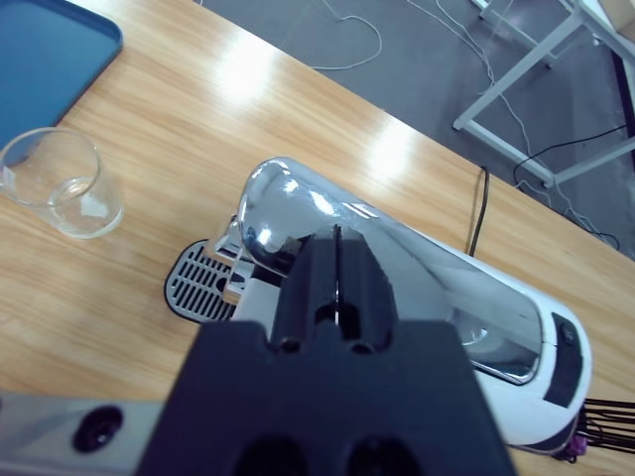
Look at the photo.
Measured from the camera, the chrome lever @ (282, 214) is 122 mm away.
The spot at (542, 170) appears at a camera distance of 1748 mm.
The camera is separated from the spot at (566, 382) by 154 mm.
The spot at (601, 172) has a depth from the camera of 2073 mm.
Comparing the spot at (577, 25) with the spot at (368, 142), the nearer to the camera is the spot at (368, 142).
